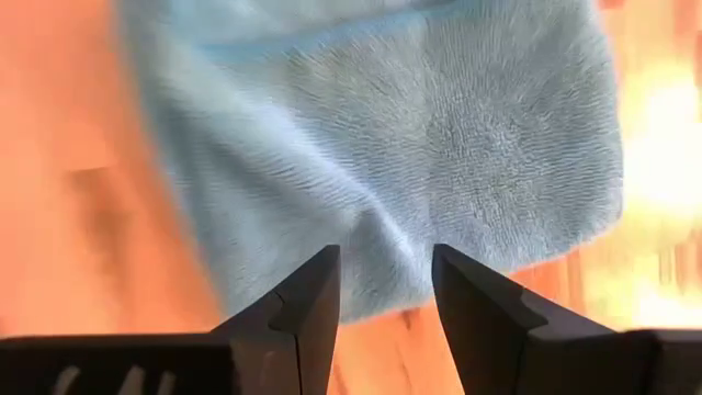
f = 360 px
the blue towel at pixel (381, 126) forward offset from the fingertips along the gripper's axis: 6.9 centimetres
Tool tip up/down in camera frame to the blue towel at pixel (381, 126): Up
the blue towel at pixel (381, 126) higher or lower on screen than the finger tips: Higher
